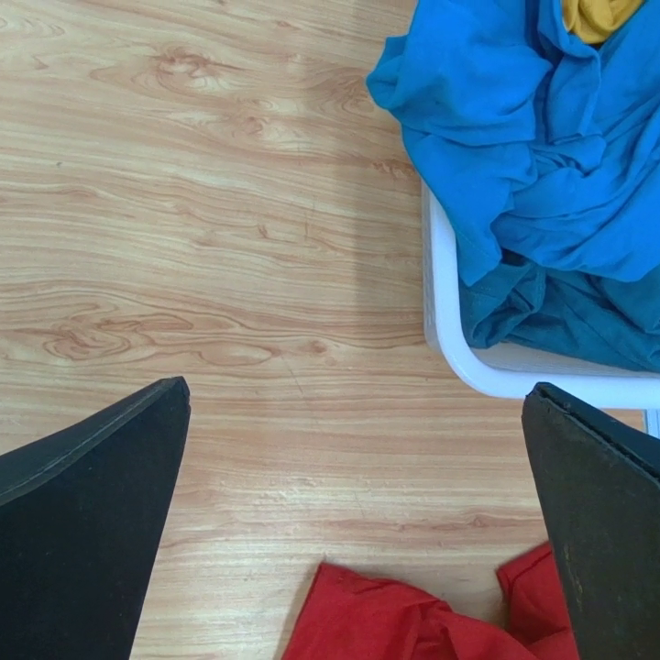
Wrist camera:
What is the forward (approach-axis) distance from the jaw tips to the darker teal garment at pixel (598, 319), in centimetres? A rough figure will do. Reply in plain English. The fingertips would draw even with the darker teal garment at pixel (598, 319) after a forward move of 15 centimetres.
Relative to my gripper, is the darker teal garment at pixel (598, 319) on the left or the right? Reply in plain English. The darker teal garment at pixel (598, 319) lies to the gripper's right.
